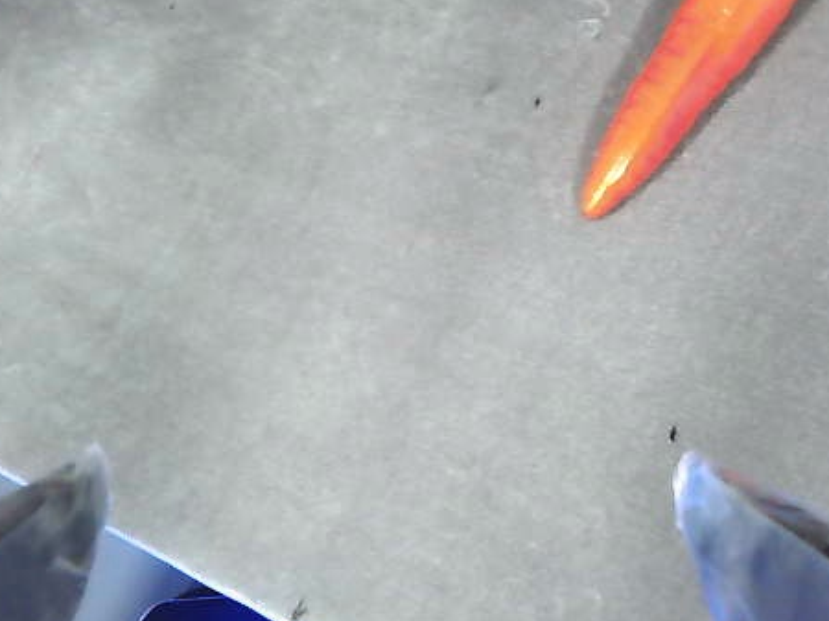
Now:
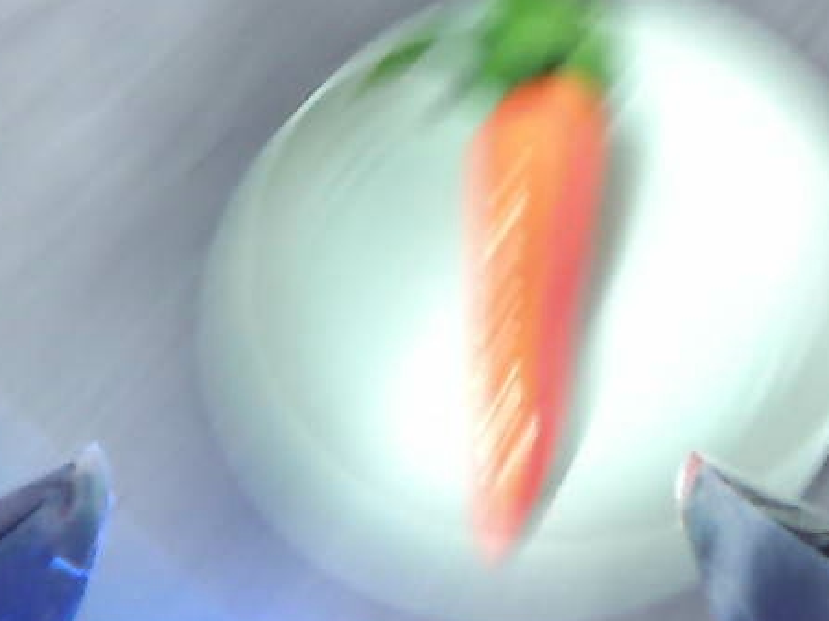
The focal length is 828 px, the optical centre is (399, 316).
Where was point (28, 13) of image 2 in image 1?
out of view
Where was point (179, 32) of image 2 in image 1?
out of view
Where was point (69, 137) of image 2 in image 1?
out of view
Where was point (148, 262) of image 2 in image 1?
out of view
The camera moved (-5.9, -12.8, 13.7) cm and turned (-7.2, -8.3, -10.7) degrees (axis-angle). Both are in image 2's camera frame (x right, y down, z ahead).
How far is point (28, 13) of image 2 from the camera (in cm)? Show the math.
Same point in image 1: out of view, so can't triangulate
Depth by eye ~ 37.9 cm
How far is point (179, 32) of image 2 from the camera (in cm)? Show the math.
Same point in image 1: out of view, so can't triangulate
Depth by eye ~ 34.9 cm
